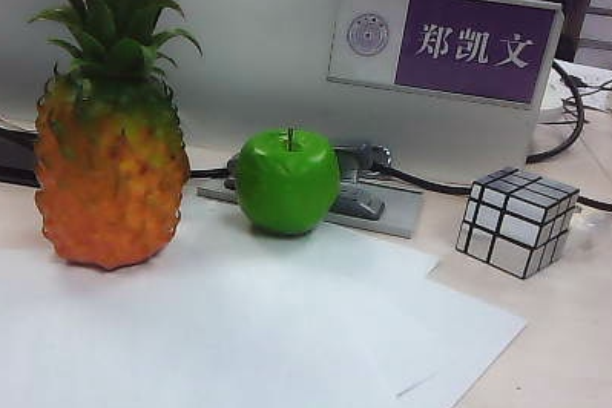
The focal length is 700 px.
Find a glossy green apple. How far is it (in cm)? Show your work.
Position in the image: (286, 181)
Edge pixels: (287, 129), (287, 235)
Span in pixels = 235 - 129 = 106 px
Actual span ≈ 7.8 cm
Depth = focal length * actual span / span in pixels = 700 * 7.8 / 106 = 51.5 cm
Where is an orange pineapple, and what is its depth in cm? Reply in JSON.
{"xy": [112, 181], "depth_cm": 42.7}
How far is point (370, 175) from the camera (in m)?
0.653
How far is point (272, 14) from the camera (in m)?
0.625
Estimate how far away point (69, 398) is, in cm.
35.1
